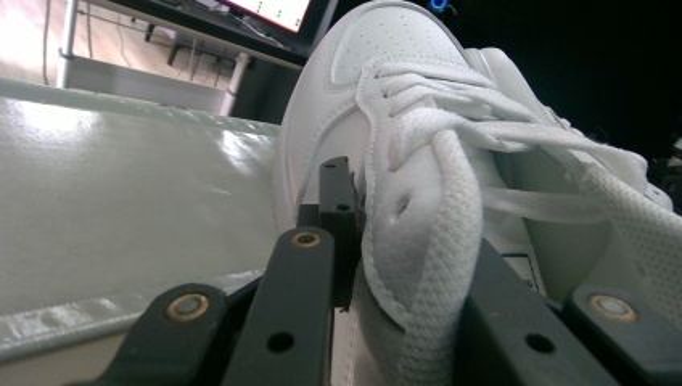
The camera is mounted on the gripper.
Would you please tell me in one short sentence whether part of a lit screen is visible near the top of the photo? Yes, part of a lit screen is visible near the top.
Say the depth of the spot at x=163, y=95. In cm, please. 174.7 cm
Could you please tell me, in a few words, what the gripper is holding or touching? A white lace-up shoe
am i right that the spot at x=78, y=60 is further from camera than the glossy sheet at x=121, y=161 yes
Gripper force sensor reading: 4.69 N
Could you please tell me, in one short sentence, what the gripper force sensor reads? The gripper force sensor reads 4.69 N.
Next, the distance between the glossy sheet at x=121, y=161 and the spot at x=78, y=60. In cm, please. 157.5 cm
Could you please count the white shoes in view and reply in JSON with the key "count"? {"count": 1}
